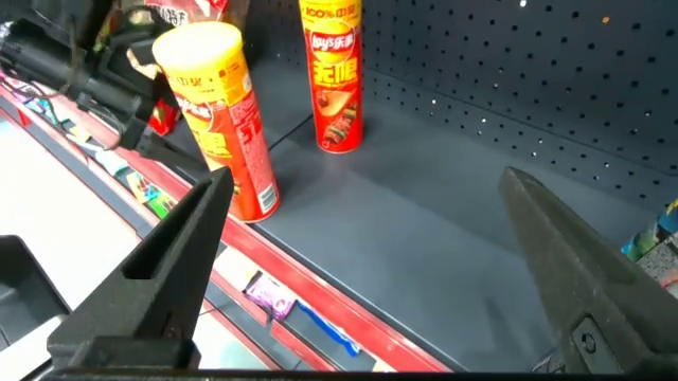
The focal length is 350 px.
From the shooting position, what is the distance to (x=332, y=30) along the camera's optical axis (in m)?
0.35

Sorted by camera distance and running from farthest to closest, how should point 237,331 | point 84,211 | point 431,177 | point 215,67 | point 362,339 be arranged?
point 84,211
point 237,331
point 431,177
point 362,339
point 215,67

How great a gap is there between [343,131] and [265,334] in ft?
2.94

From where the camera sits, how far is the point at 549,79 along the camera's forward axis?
38.4cm

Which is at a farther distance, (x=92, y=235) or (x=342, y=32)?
(x=92, y=235)

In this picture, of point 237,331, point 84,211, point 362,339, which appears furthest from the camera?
point 84,211

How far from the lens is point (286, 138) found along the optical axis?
51.3cm

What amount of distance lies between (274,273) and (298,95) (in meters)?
0.32

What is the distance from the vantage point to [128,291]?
2.82 inches

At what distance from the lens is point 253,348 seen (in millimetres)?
1132

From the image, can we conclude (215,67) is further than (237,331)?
No

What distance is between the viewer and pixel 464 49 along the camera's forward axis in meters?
0.42

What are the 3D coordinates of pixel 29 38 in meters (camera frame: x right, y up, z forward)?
(-0.300, 0.151, 0.339)

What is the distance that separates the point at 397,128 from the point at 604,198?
270 mm

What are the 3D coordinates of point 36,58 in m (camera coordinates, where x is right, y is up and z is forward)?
(-0.296, 0.133, 0.341)

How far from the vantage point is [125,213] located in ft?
4.94

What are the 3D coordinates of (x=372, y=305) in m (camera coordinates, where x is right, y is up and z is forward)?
(0.033, -0.109, 0.339)

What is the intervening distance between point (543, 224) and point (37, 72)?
0.45 m

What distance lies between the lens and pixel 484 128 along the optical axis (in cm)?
47.1

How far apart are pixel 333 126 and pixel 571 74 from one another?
269mm

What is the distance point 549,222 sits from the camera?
94 mm

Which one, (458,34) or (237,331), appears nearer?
(458,34)

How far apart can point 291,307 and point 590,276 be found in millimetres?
733
